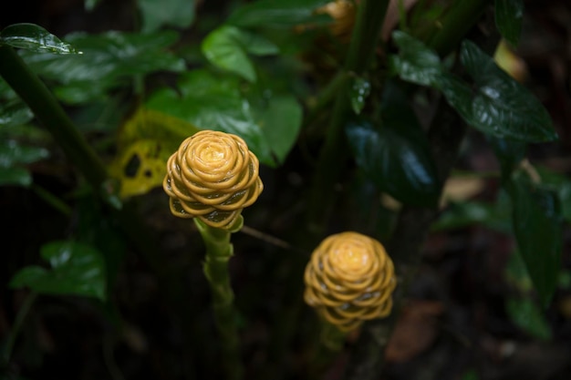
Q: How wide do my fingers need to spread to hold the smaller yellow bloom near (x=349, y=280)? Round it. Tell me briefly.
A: The breadth of the smaller yellow bloom near (x=349, y=280) is about 3 in.
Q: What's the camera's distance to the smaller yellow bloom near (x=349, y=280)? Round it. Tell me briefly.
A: The camera sees the smaller yellow bloom near (x=349, y=280) at a depth of 26 in.
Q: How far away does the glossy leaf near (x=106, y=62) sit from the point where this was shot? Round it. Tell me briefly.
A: In camera coordinates, the glossy leaf near (x=106, y=62) has a depth of 31 in.
